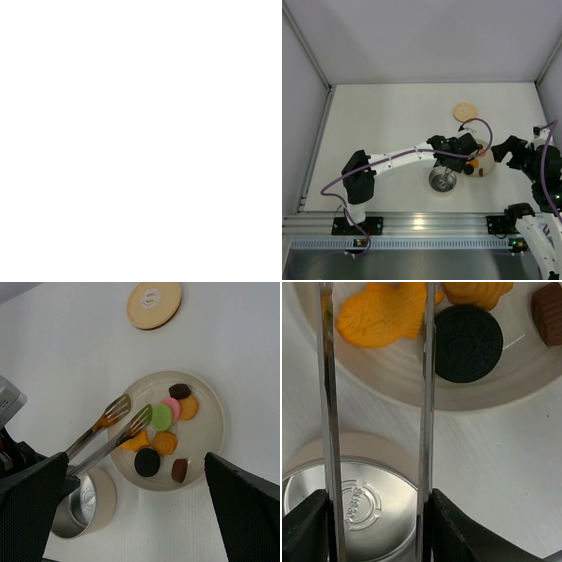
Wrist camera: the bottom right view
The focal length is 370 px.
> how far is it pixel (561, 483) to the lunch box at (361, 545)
Roughly 15.4 centimetres.
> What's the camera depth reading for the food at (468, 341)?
Roughly 22.7 centimetres.
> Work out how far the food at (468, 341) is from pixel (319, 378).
Roughly 9.6 centimetres.
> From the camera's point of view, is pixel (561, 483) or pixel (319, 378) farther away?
Pixel (561, 483).
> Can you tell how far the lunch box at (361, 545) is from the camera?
Roughly 26.8 centimetres.
